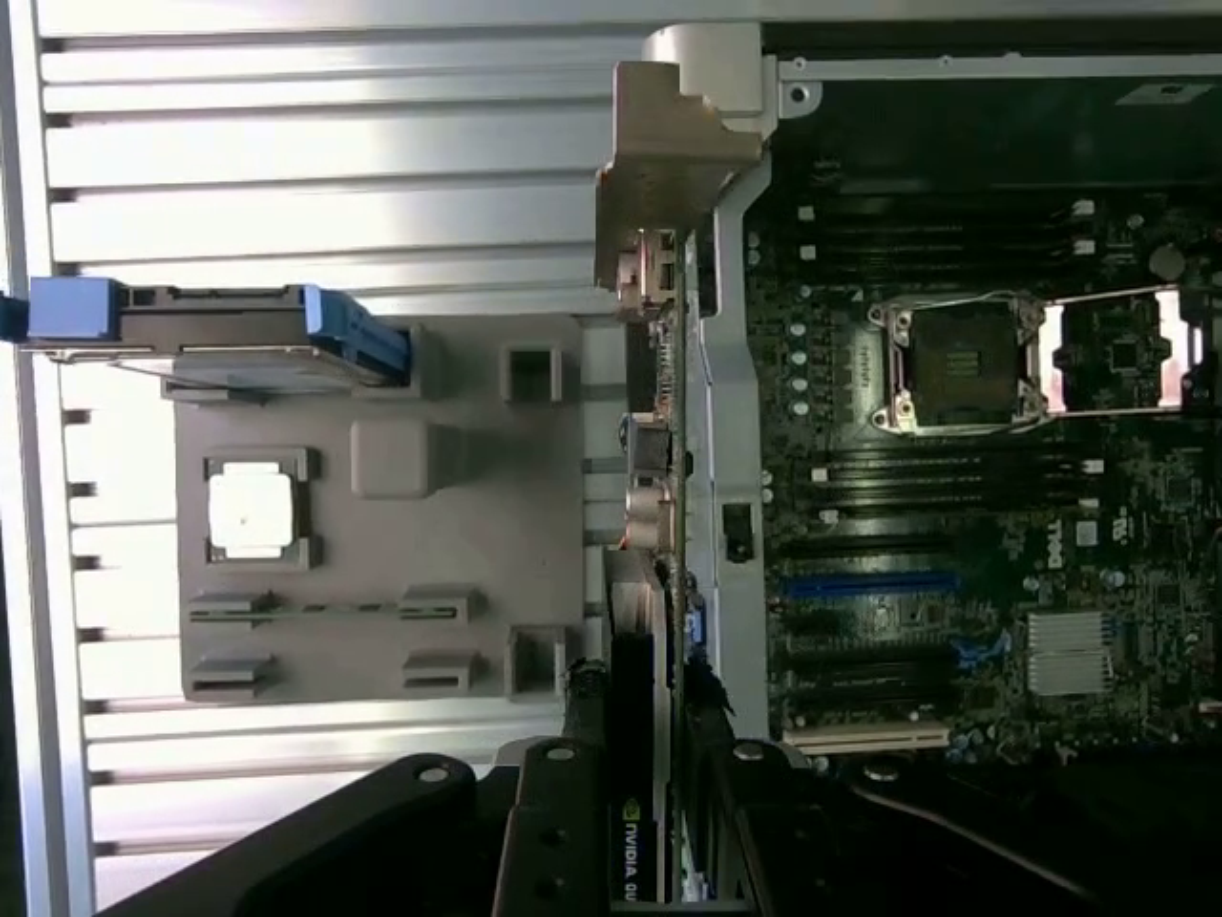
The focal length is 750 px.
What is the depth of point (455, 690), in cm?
38.8
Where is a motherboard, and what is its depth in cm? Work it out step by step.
Pixel: (986, 363)
Edge pixels: (983, 191), (983, 761)
Size in pixels = 761 - 191 = 570 px
Actual size: about 30.7 cm
Distance = focal length * actual size / size in pixels = 750 * 30.7 / 570 = 40.4 cm
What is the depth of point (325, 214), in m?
0.408
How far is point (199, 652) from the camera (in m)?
0.404
